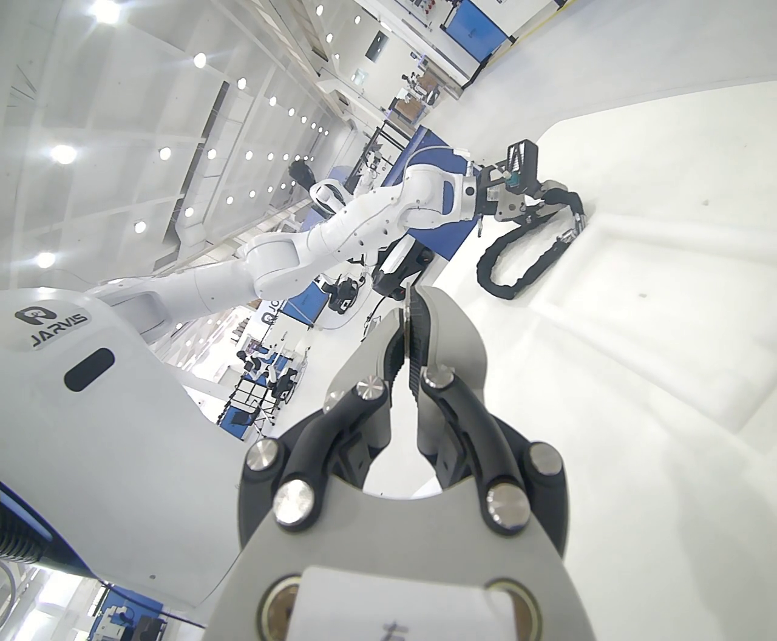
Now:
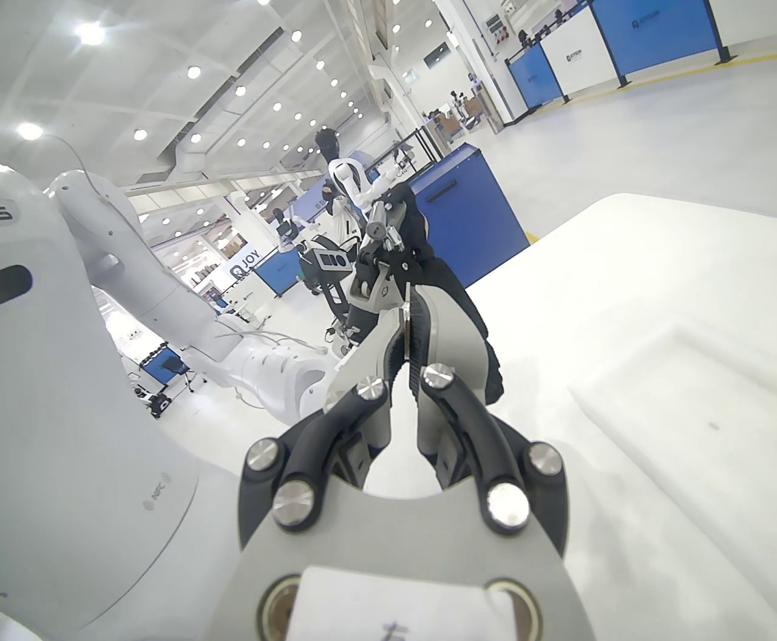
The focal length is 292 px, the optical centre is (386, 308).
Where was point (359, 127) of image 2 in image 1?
[329, 144]
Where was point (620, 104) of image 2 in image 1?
[565, 25]
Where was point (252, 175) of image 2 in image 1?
[250, 226]
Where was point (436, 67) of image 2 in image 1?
[379, 58]
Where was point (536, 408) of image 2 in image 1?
[515, 335]
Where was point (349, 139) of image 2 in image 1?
[324, 159]
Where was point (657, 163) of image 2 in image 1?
[615, 69]
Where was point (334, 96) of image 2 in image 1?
[296, 125]
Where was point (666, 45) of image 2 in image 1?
out of view
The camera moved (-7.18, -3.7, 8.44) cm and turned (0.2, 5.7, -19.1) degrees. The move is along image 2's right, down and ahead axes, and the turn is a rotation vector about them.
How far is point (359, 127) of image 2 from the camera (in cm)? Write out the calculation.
Match in image 1: (329, 144)
Lens distortion: small
With the camera's turn undone = (329, 144) rotated by (-0.2, -5.7, 19.1) degrees = (357, 128)
Shift in x = 357 - 359 = -2 px, too small to triangulate
Depth ~ 606.5 cm
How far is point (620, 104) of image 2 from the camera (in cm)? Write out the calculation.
Match in image 1: (565, 25)
Lens distortion: too large to triangulate
Depth ~ 291.2 cm
